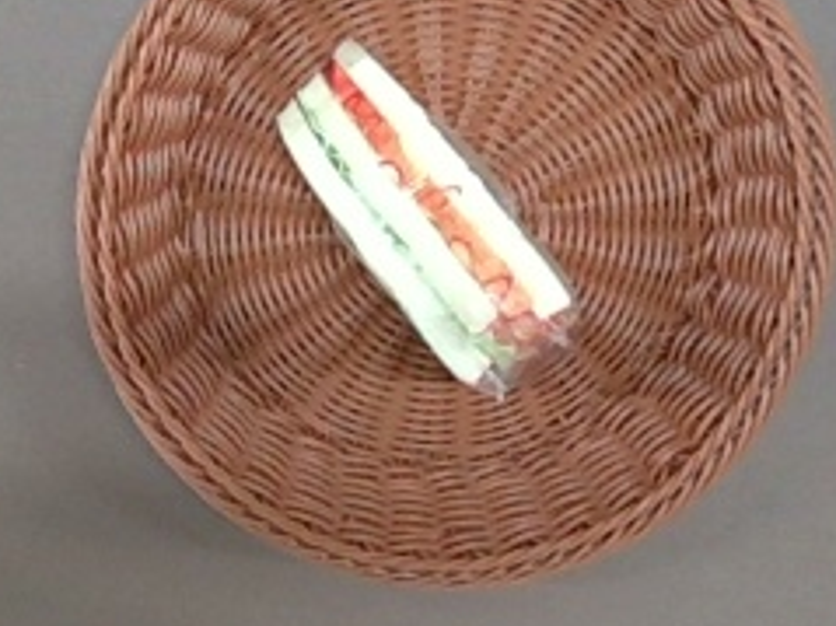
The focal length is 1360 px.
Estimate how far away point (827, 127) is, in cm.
50.7
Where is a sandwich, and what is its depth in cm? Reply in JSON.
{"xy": [424, 215], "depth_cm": 48.7}
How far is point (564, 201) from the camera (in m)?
0.553
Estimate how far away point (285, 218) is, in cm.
56.8
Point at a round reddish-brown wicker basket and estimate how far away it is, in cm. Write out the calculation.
Location: (704, 344)
Endpoints: (125, 41), (791, 374)
Size in the image = sqrt((791 - 125)^2 + (374 - 41)^2) = 745 px
True size ≈ 28.8 cm
Distance from the camera = focal length * true size / size in the image = 1360 * 28.8 / 745 = 52.6 cm
